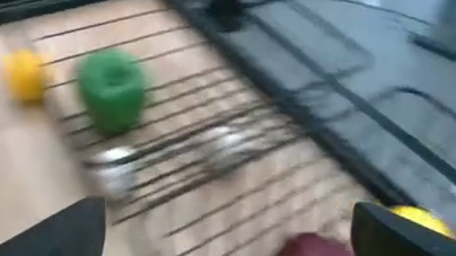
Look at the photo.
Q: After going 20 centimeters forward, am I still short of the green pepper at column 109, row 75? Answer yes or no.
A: Yes
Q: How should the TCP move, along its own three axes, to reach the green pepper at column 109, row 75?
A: 9.4 centimeters to the left, 3.0 centimeters down and 32.7 centimeters forward
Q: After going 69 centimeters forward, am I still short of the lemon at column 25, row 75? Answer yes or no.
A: No
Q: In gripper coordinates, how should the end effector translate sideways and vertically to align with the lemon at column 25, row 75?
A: 19.7 centimeters to the left and 3.8 centimeters down
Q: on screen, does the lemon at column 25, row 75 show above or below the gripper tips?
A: Above
